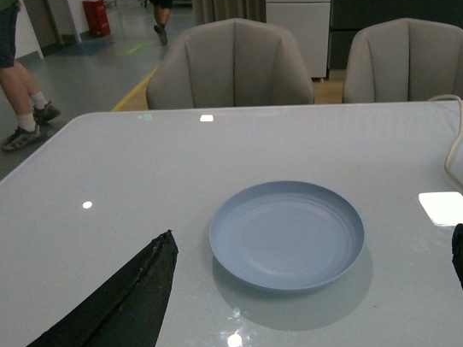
The plate at [285, 236] is located 0.36 m from the end effector's fingertips.
